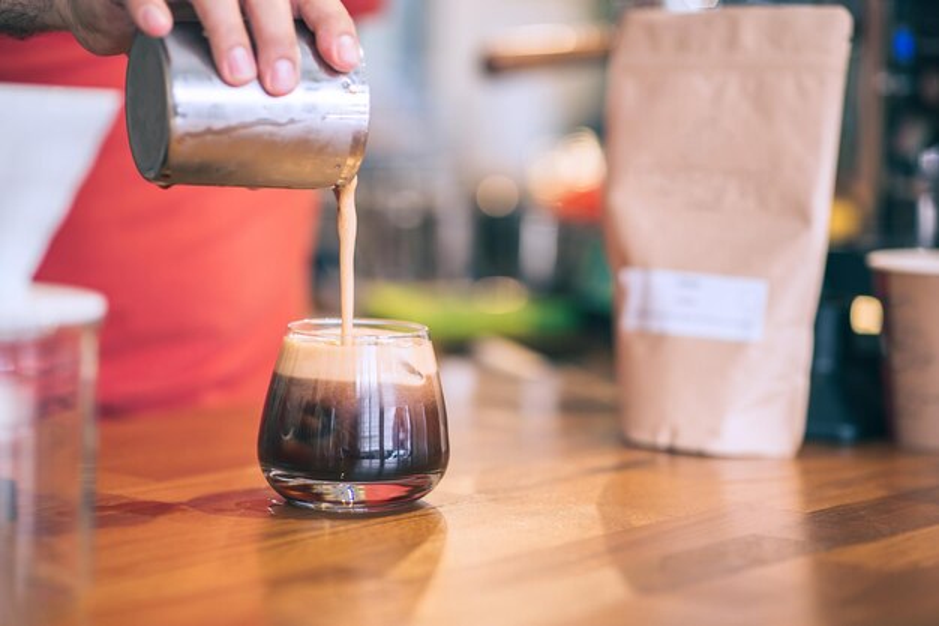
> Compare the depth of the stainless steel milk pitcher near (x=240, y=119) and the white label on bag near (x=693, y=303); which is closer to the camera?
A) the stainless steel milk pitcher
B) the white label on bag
A
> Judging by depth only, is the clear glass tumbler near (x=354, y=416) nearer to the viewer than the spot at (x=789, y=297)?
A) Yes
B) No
A
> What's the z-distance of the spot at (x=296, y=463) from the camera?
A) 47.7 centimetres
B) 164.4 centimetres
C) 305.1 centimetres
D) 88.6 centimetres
D
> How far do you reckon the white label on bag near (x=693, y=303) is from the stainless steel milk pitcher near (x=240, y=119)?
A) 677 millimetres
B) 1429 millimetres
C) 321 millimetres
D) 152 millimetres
C
